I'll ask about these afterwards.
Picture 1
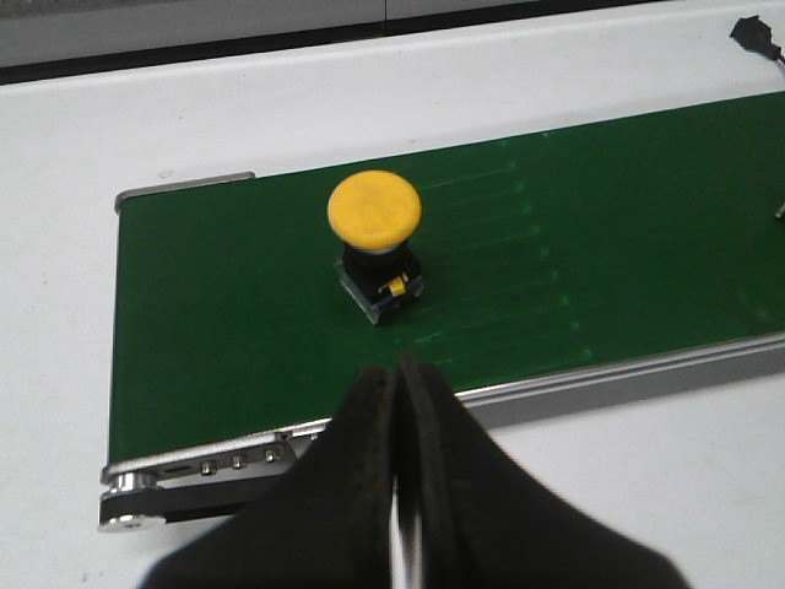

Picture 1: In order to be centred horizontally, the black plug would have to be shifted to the left.
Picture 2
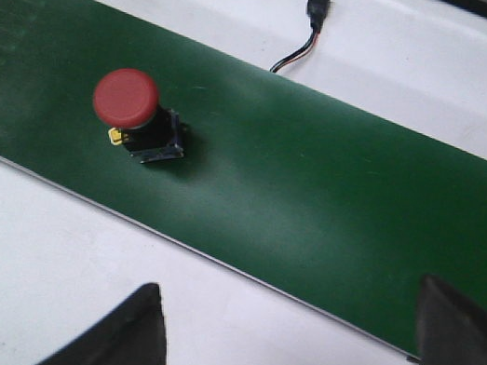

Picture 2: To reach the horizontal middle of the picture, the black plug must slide left.
